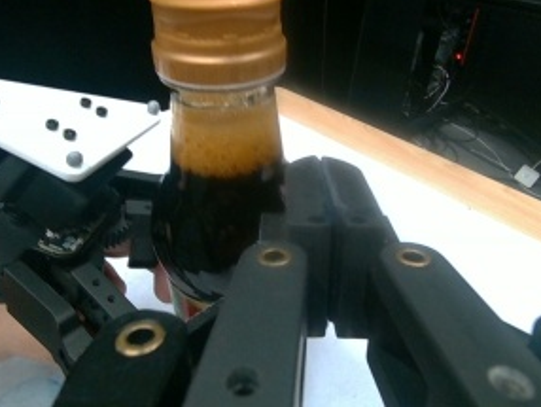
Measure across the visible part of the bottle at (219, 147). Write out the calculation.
Actual size ≈ 3.7 cm
Edge pixels: (171, 148), (281, 146)
Apparent size = √((281 − 171)² + (148 − 146)²) = 110 px
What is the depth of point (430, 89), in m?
1.845
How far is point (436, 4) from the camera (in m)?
1.648
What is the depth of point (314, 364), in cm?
27.8
